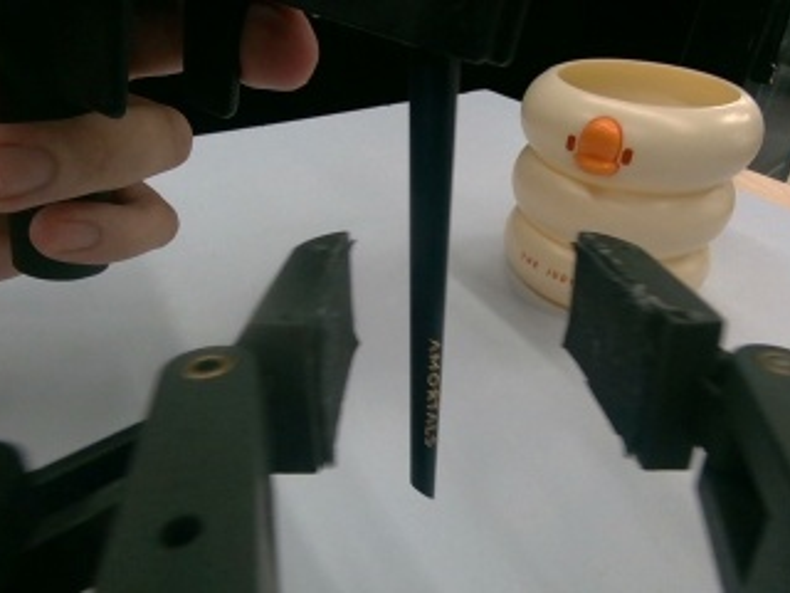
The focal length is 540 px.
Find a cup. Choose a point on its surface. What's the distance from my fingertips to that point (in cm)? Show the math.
Where the fingertips would meet: at (475, 327), depth ≈ 11.2 cm
Cup: at (633, 179), depth ≈ 21.0 cm
Forward = object depth - fingertip depth = 21.0 - 11.2 = 9.8 cm
Right of the fingertips ≈ 7.0 cm
Down from the fingertips ≈ -5.2 cm
Straight-line distance = sqrt(forward^2 + right^2 + down^2) = sqrt(9.8^2 + 7.0^2 + (-5.2)^2) = 13.1 cm
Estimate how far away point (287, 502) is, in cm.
17.5
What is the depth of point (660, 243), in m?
0.227
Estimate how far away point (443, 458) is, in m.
0.191
